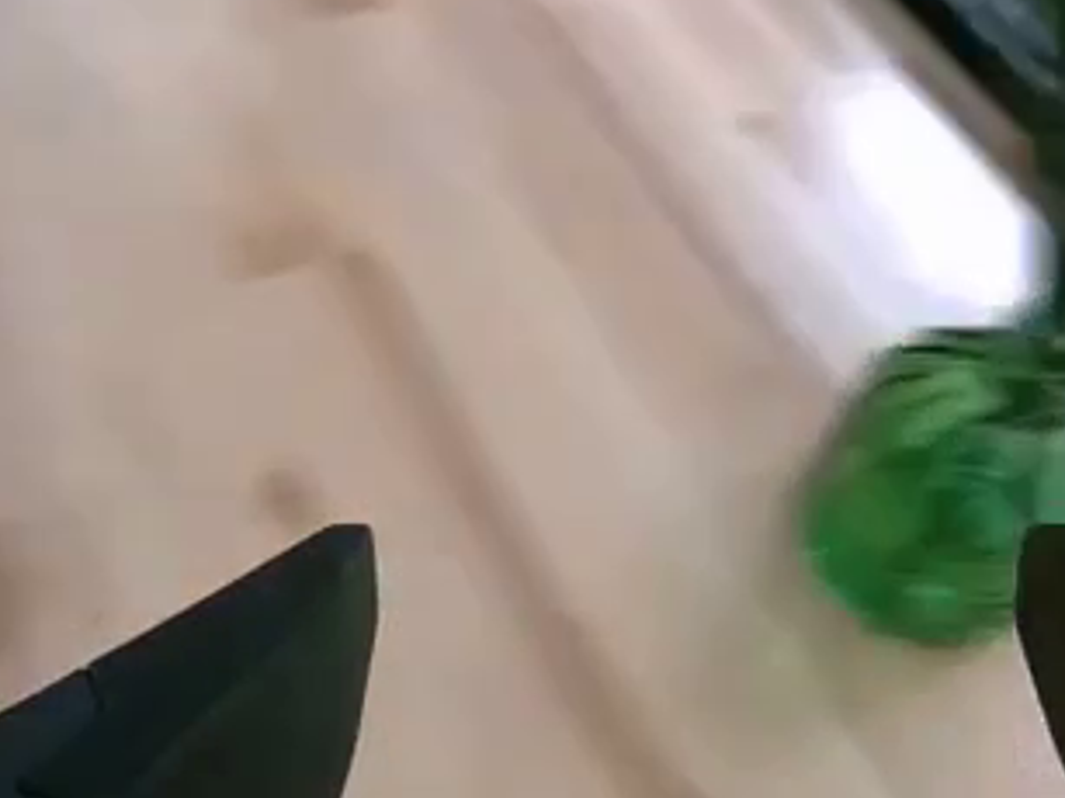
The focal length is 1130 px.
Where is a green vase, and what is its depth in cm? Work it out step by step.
Position in the image: (945, 484)
Edge pixels: (871, 629), (1046, 338)
Span in pixels = sqrt((1046 - 871)**2 + (629 - 338)**2) = 340 px
Actual span ~ 7.8 cm
Distance from the camera = focal length * actual span / span in pixels = 1130 * 7.8 / 340 = 25.9 cm
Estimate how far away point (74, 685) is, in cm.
7.2
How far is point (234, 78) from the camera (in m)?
0.347
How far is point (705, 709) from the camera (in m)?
0.255
